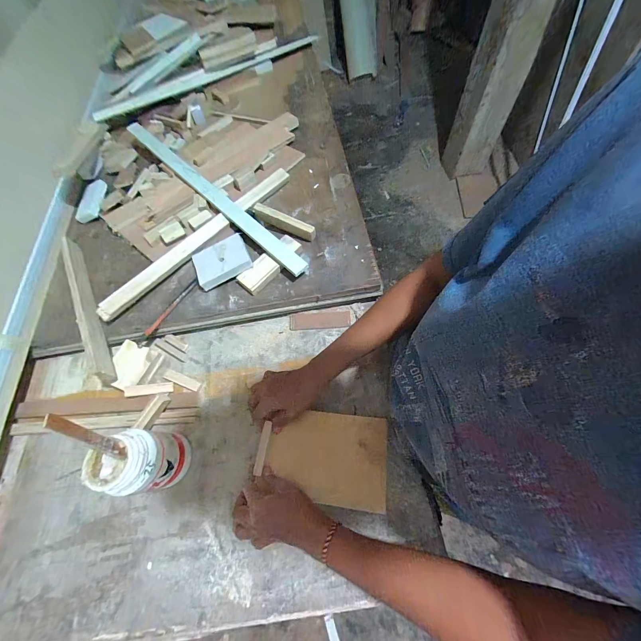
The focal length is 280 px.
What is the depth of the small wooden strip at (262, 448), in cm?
41.6
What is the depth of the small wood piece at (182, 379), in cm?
50.1
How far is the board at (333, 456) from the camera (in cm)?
40.8
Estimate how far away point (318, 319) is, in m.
0.526
